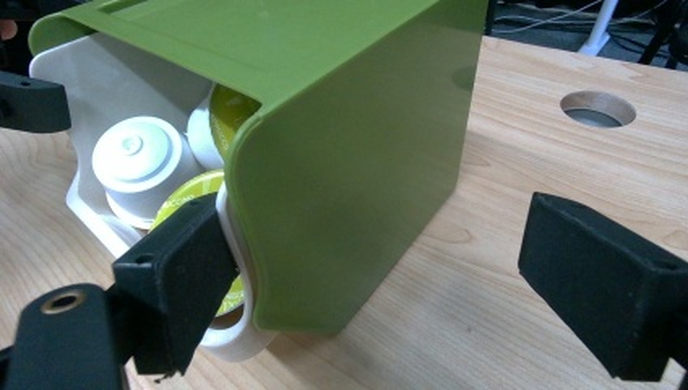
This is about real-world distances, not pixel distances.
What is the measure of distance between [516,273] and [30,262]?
0.293m

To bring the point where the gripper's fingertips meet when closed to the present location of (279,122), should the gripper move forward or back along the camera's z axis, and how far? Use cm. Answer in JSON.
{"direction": "back", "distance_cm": 3.2}

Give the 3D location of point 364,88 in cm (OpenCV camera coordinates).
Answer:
(0.6, -3.1, 10.2)

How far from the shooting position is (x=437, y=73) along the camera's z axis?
0.447 feet

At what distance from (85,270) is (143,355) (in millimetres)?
193

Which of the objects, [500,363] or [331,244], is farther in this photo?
[500,363]

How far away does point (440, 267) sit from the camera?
190 millimetres

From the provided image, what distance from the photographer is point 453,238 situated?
0.661 ft

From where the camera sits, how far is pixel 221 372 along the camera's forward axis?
0.164 metres

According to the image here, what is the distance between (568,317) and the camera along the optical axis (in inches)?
3.16

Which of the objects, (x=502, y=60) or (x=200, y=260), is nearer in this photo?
(x=200, y=260)

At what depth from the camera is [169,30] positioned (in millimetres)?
125

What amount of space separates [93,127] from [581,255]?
7.65 inches

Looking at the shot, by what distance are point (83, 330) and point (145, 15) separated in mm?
137

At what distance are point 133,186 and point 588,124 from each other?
31.7cm

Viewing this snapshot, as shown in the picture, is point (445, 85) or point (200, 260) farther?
point (445, 85)

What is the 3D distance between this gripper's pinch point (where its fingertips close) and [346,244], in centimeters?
2.6

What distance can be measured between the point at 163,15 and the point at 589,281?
0.552 feet

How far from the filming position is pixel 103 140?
152mm

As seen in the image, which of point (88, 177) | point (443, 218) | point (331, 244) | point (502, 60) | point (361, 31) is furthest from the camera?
point (502, 60)

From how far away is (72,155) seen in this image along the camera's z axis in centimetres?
30.0

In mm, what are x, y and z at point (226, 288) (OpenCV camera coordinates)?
(-27, 22, 83)

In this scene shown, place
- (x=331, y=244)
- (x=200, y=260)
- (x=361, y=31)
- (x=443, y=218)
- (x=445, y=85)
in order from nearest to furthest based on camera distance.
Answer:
(x=200, y=260)
(x=361, y=31)
(x=331, y=244)
(x=445, y=85)
(x=443, y=218)

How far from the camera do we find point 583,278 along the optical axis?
0.075 meters

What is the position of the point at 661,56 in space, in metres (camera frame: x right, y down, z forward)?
(1.197, -0.525, 1.316)

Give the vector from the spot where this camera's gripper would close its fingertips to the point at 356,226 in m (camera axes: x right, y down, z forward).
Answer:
(-0.004, 0.003, 0.022)

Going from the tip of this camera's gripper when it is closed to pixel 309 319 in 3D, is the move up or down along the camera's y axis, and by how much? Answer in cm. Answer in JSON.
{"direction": "down", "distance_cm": 3.9}
